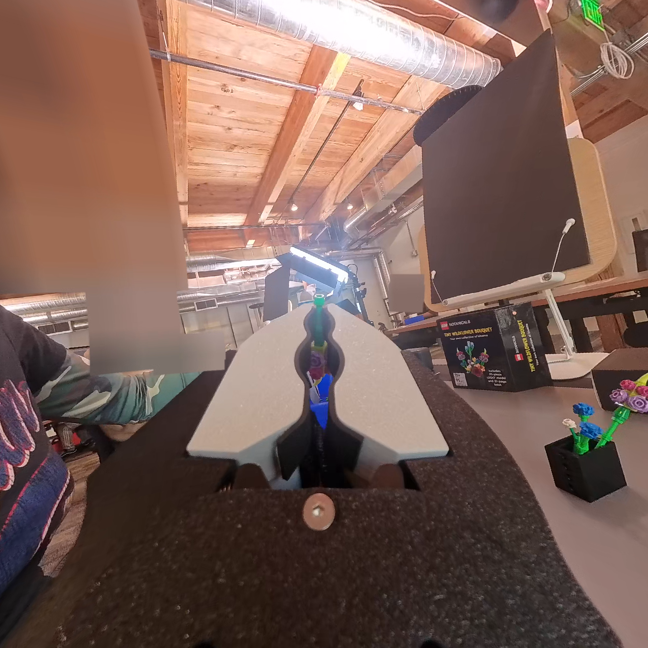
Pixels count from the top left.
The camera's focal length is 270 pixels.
(1) Distance of the green-stemmed purple brick flower at 318,336 relative to pixel 565,206 (cm)? A rough figure will do. Digits only.
Solution: 53
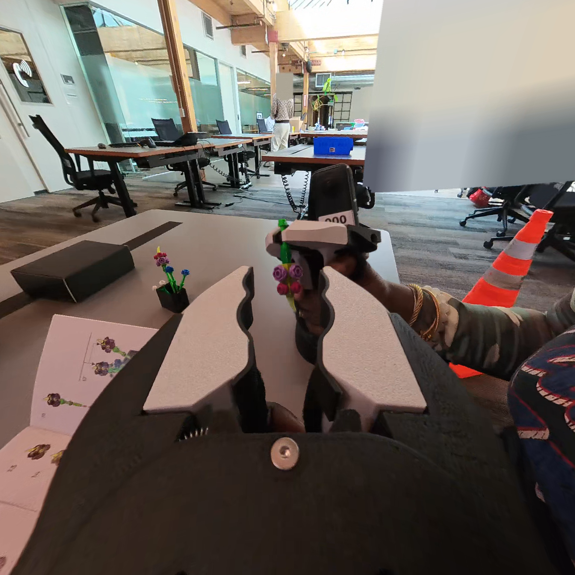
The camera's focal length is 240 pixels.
(2) Distance of the flat black box at 73,270 relative to the stem at 286,264 (cm)? A rough figure will do. Digits only.
Solution: 39
